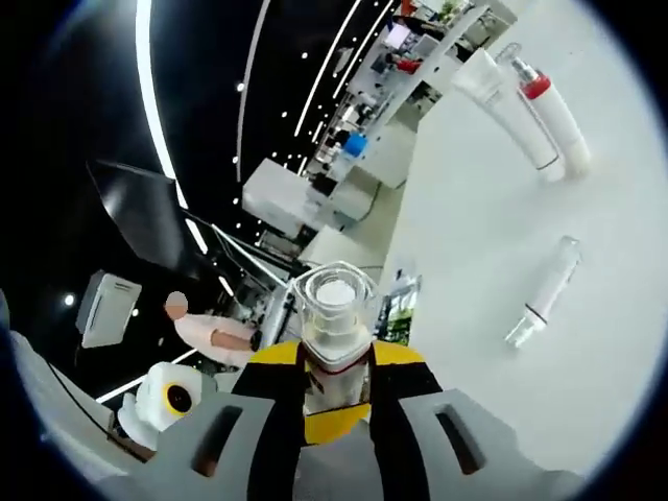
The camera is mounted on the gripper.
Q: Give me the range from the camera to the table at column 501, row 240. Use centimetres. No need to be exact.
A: 24 centimetres
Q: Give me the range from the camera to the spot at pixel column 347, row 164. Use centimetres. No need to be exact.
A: 329 centimetres
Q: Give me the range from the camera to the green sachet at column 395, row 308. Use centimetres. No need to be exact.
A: 41 centimetres
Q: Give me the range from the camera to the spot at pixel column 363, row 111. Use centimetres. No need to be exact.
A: 500 centimetres
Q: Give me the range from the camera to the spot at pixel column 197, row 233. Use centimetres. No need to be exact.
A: 350 centimetres
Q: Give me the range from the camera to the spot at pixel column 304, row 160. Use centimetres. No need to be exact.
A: 556 centimetres
